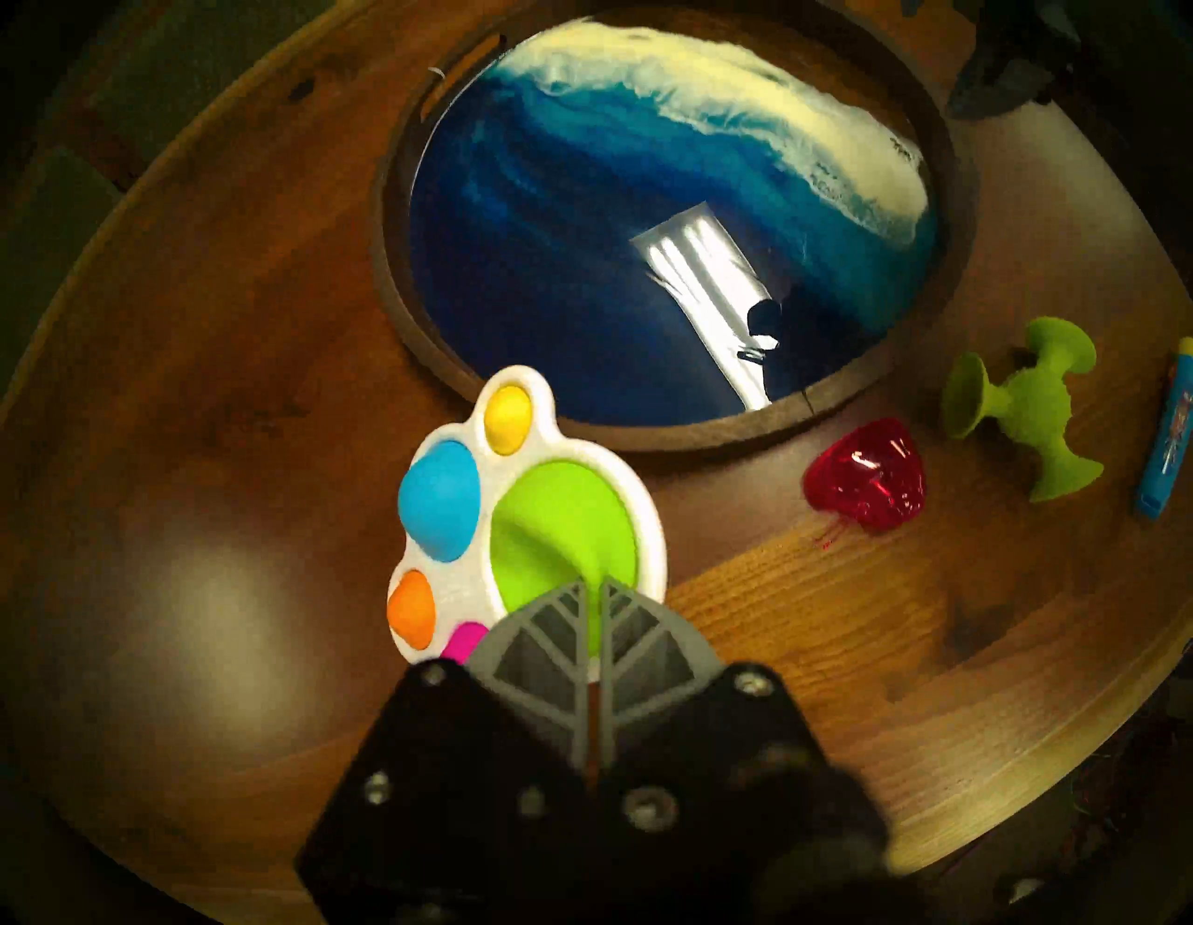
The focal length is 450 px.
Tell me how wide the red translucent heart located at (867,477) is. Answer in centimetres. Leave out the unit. 7
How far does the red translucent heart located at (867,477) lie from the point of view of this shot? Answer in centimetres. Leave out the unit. 25
